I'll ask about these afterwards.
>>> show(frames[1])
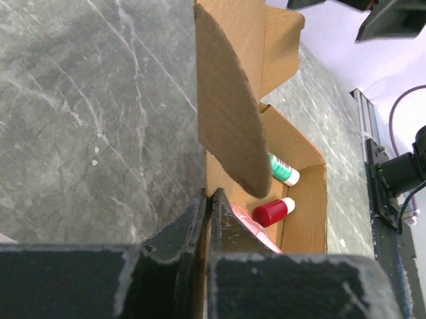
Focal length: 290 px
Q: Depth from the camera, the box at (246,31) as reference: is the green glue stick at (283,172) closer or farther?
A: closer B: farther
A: B
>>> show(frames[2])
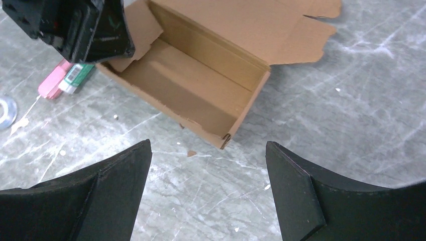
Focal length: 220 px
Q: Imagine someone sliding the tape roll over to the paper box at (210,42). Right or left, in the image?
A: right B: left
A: A
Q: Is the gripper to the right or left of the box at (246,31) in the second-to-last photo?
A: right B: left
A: B
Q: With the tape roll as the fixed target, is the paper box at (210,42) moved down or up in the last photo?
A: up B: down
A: B
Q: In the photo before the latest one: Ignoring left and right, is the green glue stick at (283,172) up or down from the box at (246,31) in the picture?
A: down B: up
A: A
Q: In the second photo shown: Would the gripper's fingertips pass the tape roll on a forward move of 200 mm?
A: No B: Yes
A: B
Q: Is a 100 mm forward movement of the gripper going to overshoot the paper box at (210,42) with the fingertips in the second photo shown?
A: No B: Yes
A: A
